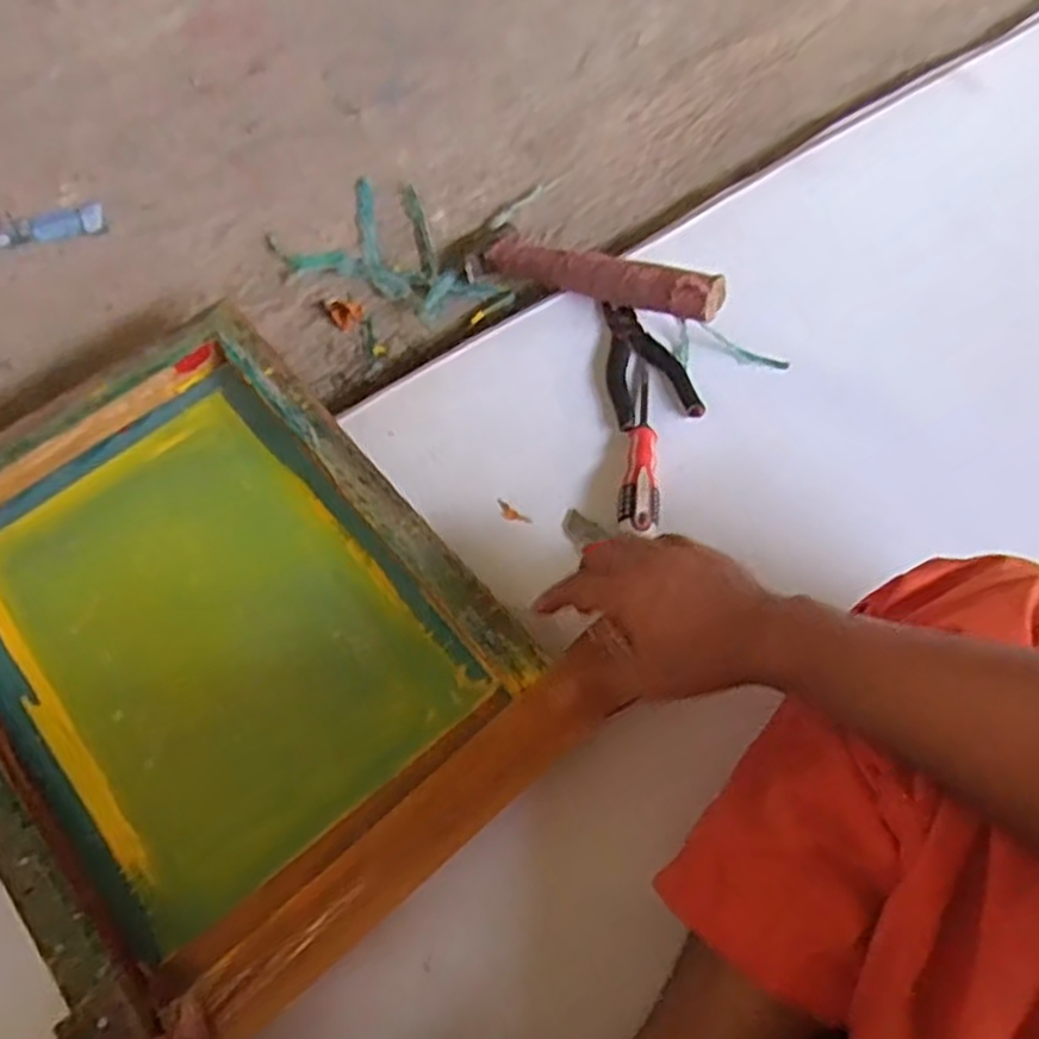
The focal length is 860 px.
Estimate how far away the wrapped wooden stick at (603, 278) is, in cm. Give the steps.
Edge pixels: (483, 254), (724, 303)
True span ~ 22.7 cm
Span in the image = sqrt((724 - 483)**2 + (303 - 254)**2) = 246 px
Distance = focal length * true span / span in the image = 860 * 22.7 / 246 = 79.4 cm
